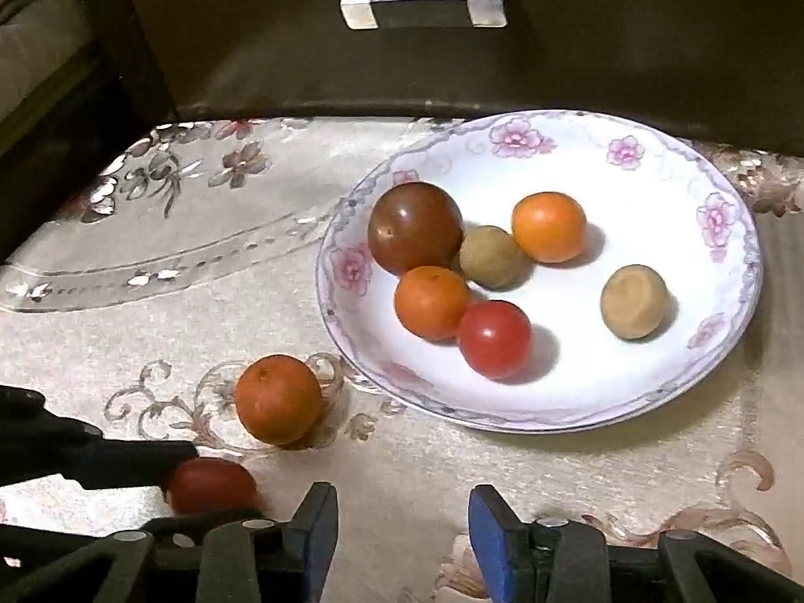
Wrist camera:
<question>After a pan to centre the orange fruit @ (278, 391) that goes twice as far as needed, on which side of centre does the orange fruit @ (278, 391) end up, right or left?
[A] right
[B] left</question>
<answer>A</answer>
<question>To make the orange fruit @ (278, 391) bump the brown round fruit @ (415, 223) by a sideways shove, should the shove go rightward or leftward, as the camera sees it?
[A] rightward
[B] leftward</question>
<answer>A</answer>
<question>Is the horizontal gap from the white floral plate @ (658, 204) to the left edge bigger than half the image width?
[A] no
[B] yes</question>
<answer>B</answer>
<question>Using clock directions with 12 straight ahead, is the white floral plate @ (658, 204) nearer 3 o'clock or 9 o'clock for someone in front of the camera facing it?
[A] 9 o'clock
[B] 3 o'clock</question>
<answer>A</answer>
